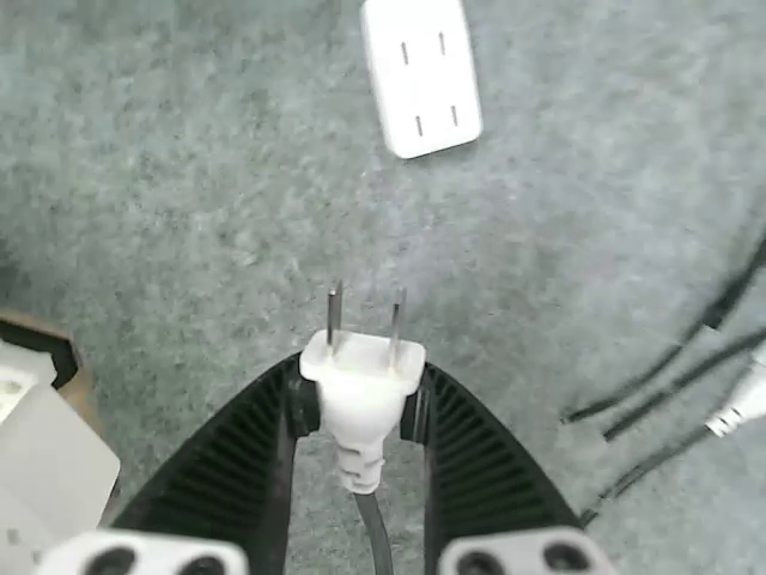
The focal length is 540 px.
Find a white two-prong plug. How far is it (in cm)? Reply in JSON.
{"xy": [365, 374], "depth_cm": 11.4}
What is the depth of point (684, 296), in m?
0.244
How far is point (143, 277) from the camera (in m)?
0.195
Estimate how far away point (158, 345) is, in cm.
20.5
